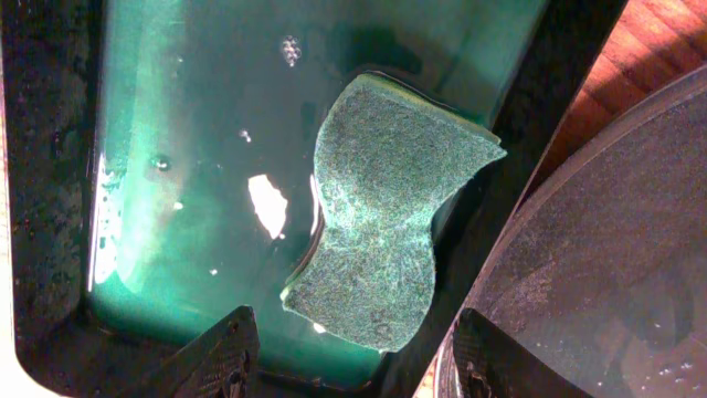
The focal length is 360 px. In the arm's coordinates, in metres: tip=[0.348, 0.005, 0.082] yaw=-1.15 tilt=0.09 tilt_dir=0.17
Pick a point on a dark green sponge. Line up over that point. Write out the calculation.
Dark green sponge: pixel (386, 210)
Where the gripper would land: (351, 223)
Offset right in the image ~ 0.015 m
Offset up in the image ~ 0.006 m
Image right, in the arm's axes = (cos(yaw), sin(yaw)) = (cos(-1.15), sin(-1.15)) = (0.408, -0.913)
Image up, in the arm's axes = (-sin(yaw), cos(yaw)) = (0.913, 0.408)
Move = offset right * image right + offset up * image up = 0.015 * (0.408, -0.913) + 0.006 * (0.913, 0.408) = (0.012, -0.011) m
New position = tip + move = (0.348, 0.005) + (0.012, -0.011) = (0.360, -0.006) m
Distance to move = sqrt(0.012**2 + (-0.011)**2) = 0.016 m
Lined up before the move (within 0.02 m)? 0.016 < 0.02, so yes
